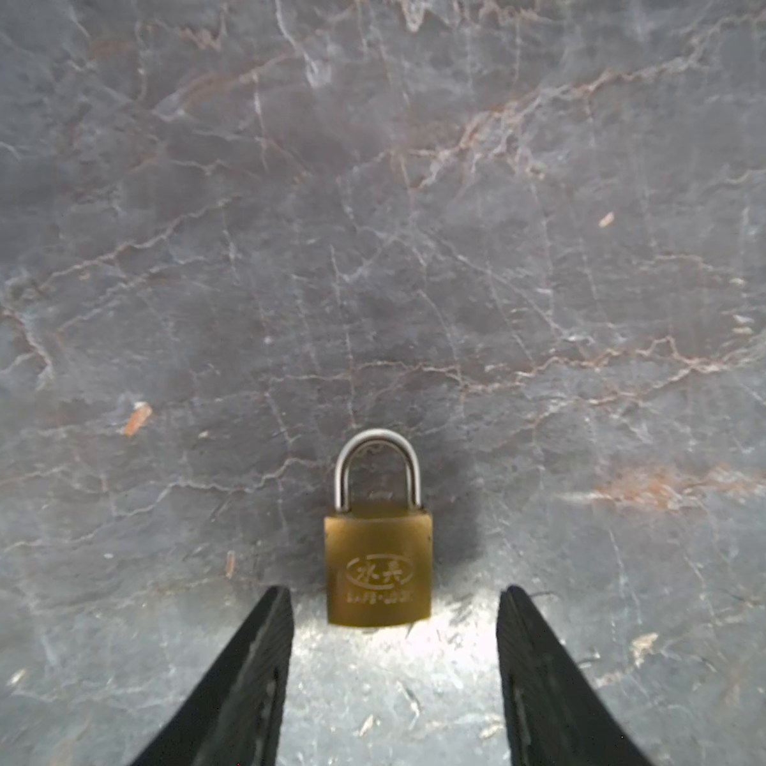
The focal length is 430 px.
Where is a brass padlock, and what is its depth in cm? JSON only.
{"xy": [378, 564], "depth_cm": 9.6}
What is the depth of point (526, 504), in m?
0.110
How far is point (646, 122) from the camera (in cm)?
10.3
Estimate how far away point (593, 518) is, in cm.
11.2
